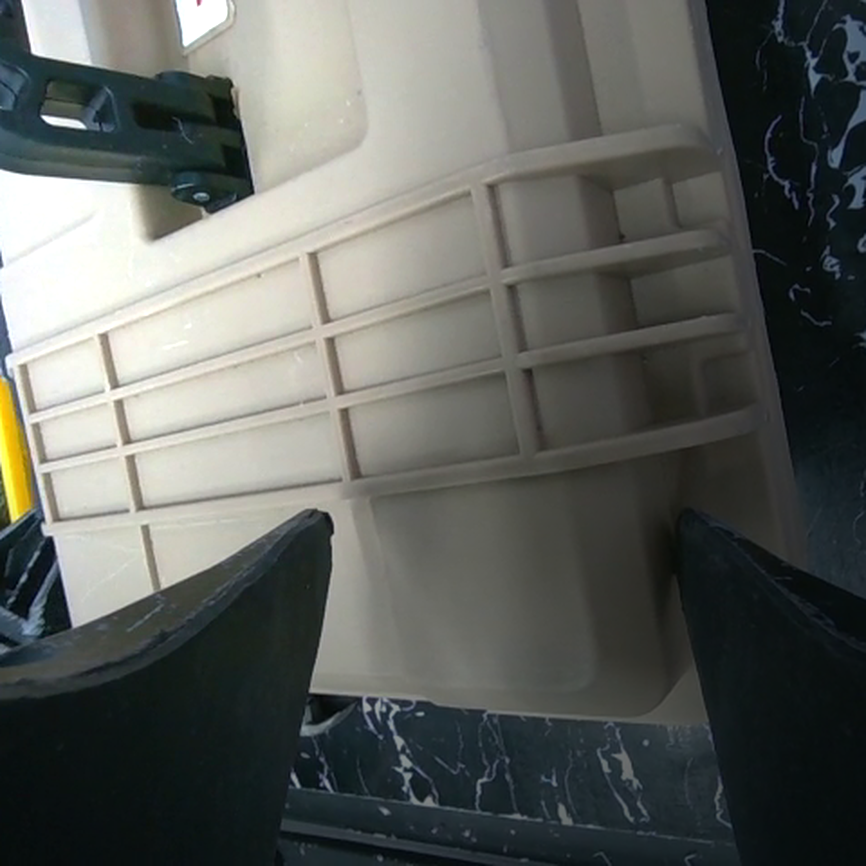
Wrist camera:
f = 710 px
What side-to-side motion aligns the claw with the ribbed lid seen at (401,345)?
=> 2.2 cm to the left
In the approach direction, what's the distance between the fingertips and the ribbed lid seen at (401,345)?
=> roughly 3.1 cm
